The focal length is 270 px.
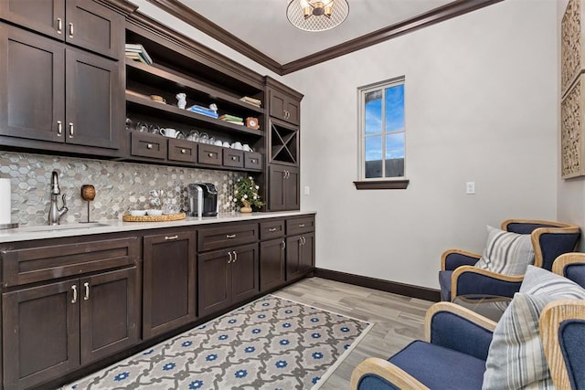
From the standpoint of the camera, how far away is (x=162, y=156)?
2422 millimetres

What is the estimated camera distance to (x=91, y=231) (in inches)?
67.3

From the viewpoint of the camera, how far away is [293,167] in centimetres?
381

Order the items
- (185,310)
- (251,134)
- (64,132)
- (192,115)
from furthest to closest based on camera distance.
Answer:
(251,134), (192,115), (185,310), (64,132)

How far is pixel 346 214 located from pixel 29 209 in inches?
117

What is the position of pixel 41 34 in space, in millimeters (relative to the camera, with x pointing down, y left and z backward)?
(-1030, 1606, -1756)

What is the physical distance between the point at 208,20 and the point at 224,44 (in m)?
0.33

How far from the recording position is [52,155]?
207 cm

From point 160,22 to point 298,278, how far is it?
3049 mm

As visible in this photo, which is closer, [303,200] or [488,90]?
[488,90]

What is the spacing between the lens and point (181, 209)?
9.57 ft

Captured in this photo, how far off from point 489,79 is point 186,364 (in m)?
3.47

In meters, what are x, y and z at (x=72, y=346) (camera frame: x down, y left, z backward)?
(0.91, 1.32, -1.64)

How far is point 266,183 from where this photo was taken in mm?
3400

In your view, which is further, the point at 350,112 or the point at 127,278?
the point at 350,112

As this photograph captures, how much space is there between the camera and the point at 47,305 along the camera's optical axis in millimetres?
1557

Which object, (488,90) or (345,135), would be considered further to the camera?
(345,135)

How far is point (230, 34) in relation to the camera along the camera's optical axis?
10.6 ft

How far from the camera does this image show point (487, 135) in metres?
2.58

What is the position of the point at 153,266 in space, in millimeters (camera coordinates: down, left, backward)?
(526, 1029, -2025)

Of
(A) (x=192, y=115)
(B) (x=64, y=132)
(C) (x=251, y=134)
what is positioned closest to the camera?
(B) (x=64, y=132)

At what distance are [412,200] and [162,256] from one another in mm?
2503

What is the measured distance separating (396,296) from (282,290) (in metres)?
1.28
